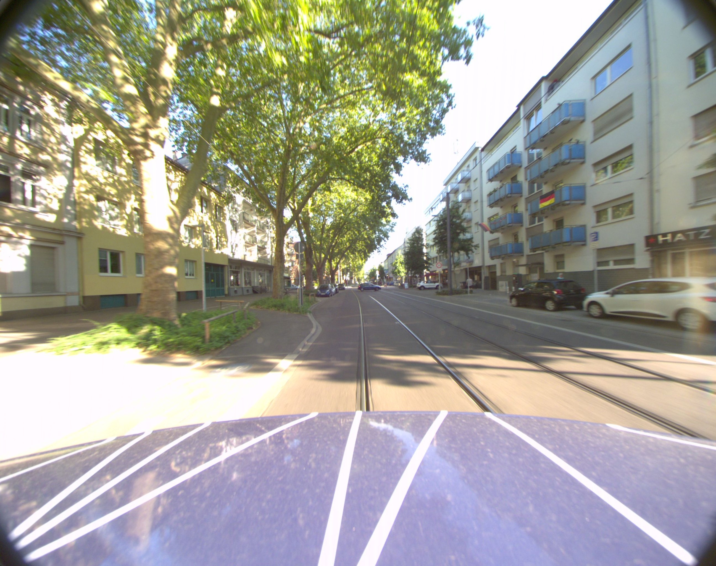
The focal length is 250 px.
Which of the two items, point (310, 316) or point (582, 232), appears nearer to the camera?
point (310, 316)

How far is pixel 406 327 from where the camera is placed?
9.29m

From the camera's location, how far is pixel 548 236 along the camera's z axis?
18.4 metres

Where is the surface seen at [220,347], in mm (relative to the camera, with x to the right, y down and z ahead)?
(-3663, 1633, 6645)

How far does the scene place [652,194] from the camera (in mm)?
12932

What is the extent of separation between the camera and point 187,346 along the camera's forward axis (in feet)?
21.1

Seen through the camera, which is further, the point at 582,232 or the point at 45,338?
the point at 582,232

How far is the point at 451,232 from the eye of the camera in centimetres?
2593

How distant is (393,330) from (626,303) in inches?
303

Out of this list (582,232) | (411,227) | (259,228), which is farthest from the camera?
(411,227)

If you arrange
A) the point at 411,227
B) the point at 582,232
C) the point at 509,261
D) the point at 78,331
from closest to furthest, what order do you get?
the point at 78,331, the point at 582,232, the point at 509,261, the point at 411,227

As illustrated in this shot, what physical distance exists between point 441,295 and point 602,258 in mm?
12647

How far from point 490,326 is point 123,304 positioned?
23229mm

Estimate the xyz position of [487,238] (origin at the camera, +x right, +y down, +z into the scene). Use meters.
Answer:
(15.32, -5.67, 29.95)

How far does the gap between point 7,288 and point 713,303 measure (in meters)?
26.6

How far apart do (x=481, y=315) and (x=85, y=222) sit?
76.8ft

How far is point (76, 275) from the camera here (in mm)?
14771

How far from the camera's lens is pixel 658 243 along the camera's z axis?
12.3 metres

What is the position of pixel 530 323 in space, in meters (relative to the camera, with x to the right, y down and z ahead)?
(6.60, 1.45, 9.69)

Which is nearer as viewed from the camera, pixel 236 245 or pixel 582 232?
pixel 582 232

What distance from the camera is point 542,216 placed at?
1913 cm

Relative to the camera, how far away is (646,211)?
1322 cm

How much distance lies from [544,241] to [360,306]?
575 inches
